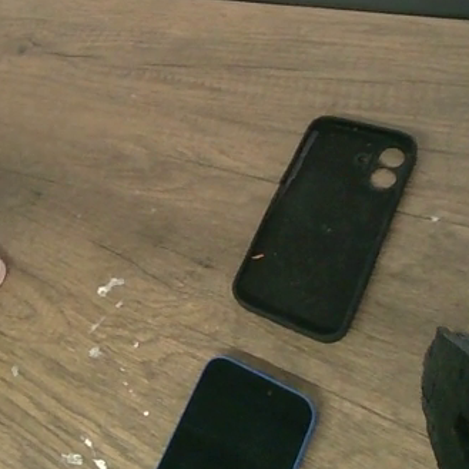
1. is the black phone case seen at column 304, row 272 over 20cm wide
No.
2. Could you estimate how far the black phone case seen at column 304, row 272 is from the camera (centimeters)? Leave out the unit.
35.5
